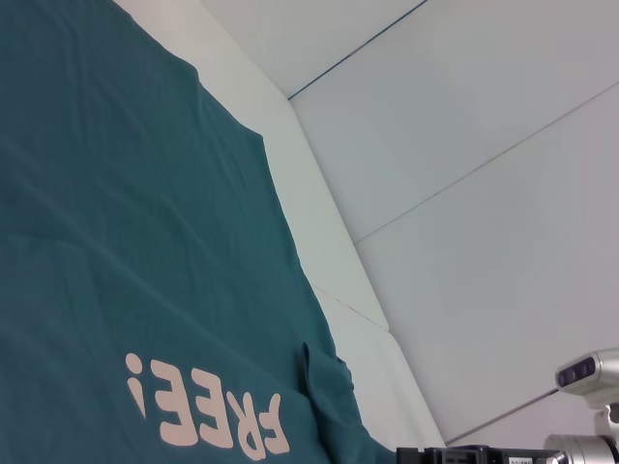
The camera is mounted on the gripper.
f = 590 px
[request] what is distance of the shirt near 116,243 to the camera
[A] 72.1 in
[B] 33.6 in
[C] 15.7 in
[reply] C
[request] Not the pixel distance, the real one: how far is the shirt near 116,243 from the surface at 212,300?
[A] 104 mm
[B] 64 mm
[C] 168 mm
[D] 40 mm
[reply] A
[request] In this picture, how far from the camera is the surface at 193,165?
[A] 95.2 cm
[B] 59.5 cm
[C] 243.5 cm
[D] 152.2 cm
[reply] B
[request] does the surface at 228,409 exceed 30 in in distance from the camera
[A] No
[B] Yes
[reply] A
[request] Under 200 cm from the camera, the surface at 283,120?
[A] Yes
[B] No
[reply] A
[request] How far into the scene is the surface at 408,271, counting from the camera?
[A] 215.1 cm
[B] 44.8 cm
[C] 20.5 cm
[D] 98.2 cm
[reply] D
